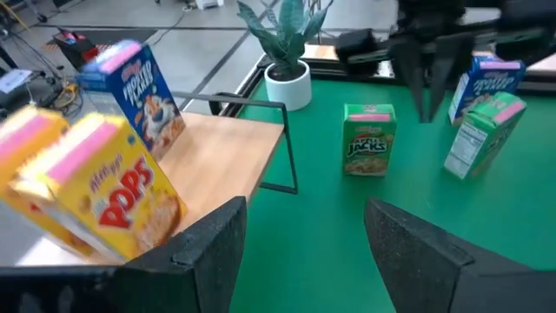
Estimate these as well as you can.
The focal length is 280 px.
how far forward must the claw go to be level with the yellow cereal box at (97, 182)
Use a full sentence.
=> Along the gripper's pointing direction, the yellow cereal box at (97, 182) lies ahead of the fingertips by 8.3 centimeters.
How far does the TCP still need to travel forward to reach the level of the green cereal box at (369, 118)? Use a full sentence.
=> Along the tool axis, the green cereal box at (369, 118) sits beyond the tool tip by 29.5 centimeters.
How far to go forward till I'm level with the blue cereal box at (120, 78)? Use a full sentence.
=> Depth-wise, along the approach, the blue cereal box at (120, 78) lies in front of the fingers by 19.8 centimeters.
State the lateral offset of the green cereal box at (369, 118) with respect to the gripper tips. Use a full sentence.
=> The left/right gap between the gripper fingers and the green cereal box at (369, 118) measures 11.4 centimeters to the right.
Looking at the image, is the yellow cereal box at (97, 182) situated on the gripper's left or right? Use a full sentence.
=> The yellow cereal box at (97, 182) lies to the gripper's left.
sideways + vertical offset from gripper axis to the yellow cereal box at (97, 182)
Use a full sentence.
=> Aligning the claw with the yellow cereal box at (97, 182) in the gripper's own frame takes 14.0 centimeters to the left and 2.7 centimeters down.
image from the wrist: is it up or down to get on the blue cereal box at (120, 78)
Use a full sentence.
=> As shown by the wrist cam, the gripper reaches the blue cereal box at (120, 78) in aim by moving up.
